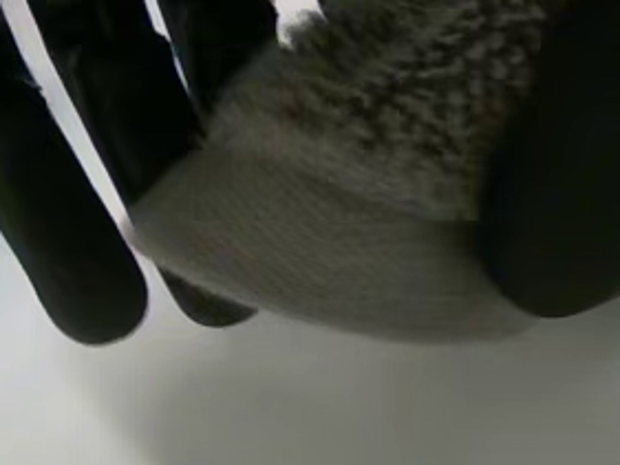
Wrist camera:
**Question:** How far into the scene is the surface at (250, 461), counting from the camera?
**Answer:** 14.7 centimeters

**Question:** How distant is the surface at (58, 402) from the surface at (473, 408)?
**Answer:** 10.0 centimeters

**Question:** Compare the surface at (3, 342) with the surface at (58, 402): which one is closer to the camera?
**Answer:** The surface at (58, 402)

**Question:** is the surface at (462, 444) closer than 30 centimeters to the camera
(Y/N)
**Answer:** Y

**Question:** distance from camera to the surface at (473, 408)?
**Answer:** 13.2 centimeters

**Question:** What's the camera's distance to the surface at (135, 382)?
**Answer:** 17.8 centimeters

